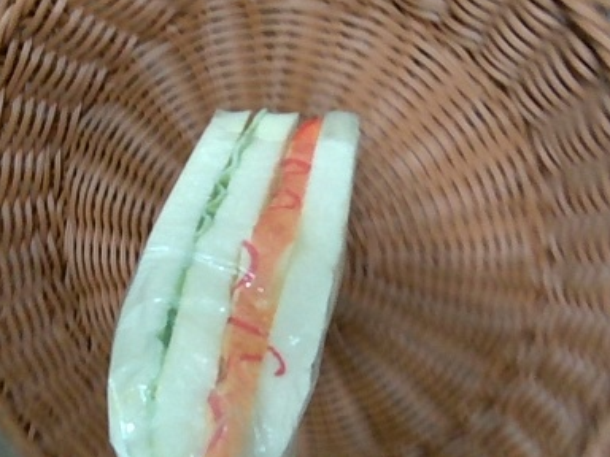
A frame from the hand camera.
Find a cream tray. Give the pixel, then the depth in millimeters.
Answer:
I don't see the cream tray anywhere in the frame.
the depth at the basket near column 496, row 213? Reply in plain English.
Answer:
Looks like 257 mm.
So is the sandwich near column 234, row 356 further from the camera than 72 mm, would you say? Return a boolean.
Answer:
true
